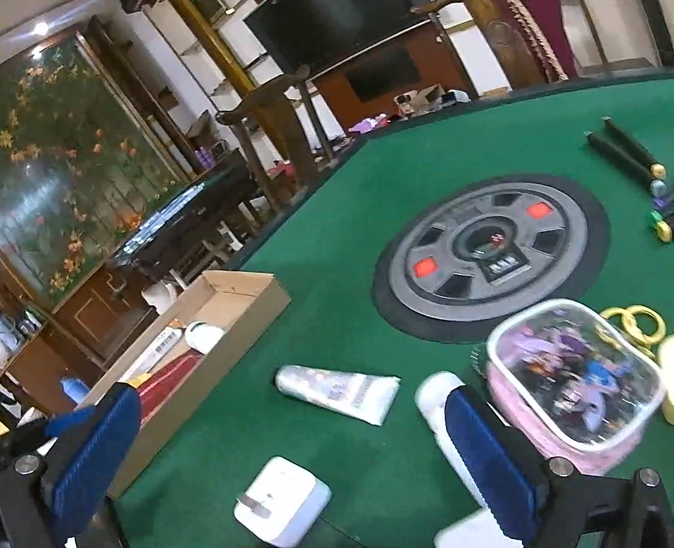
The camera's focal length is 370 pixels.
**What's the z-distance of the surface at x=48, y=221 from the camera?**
From the viewpoint of this photo, the surface at x=48, y=221 is 2.33 meters away.

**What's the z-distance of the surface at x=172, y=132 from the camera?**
From the viewpoint of this photo, the surface at x=172, y=132 is 3.19 meters away.

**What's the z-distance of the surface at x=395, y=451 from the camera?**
From the viewpoint of this photo, the surface at x=395, y=451 is 0.20 meters away.

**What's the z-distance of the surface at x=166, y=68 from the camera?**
From the viewpoint of this photo, the surface at x=166, y=68 is 2.96 meters away.

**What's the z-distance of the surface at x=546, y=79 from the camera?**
From the viewpoint of this photo, the surface at x=546, y=79 is 0.92 meters away.

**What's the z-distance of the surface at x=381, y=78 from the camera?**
From the viewpoint of this photo, the surface at x=381, y=78 is 2.24 meters away.

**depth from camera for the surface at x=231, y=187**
The photo places the surface at x=231, y=187 at a depth of 1.94 meters.

